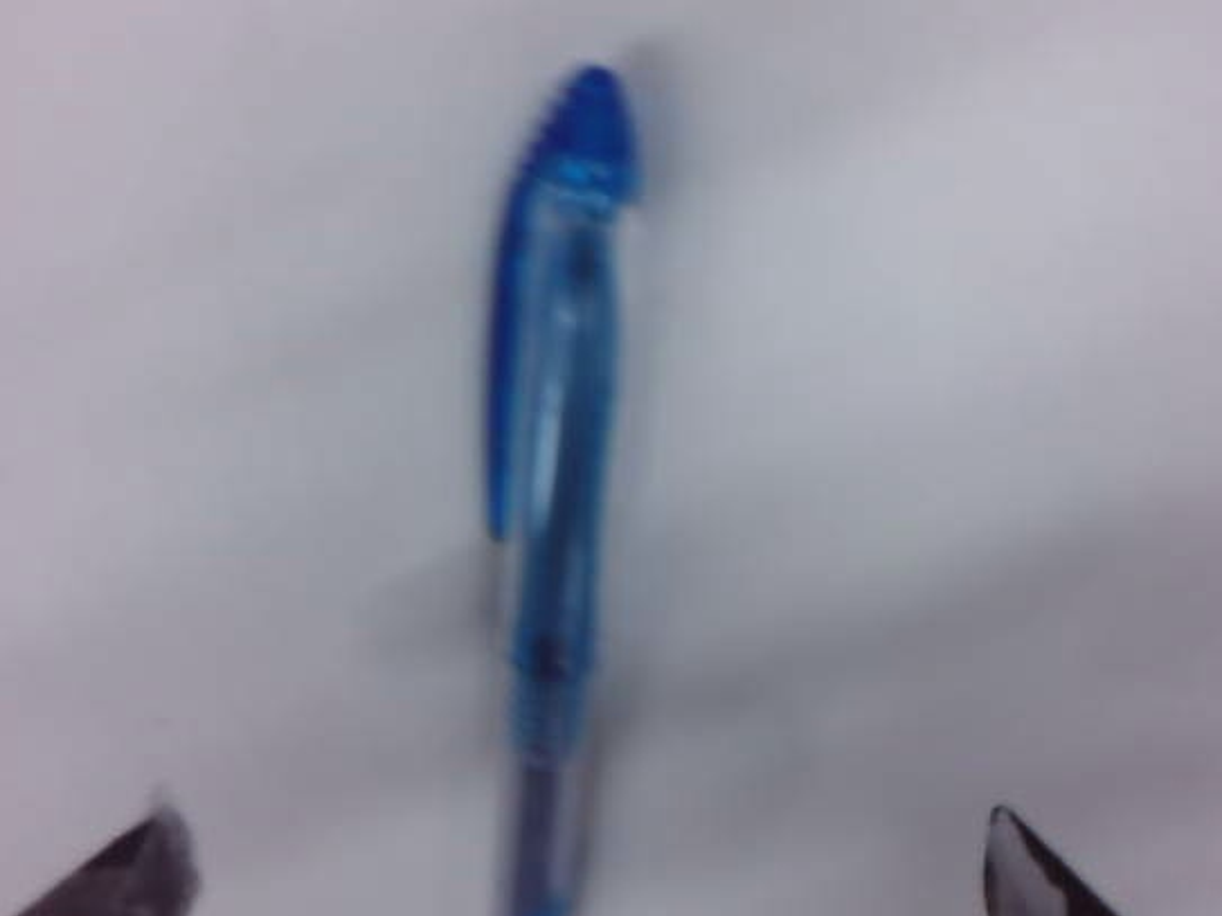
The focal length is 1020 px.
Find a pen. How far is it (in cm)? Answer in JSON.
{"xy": [554, 304], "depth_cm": 11.4}
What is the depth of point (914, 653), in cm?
13.2
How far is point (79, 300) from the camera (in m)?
0.124
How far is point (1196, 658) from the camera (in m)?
0.129
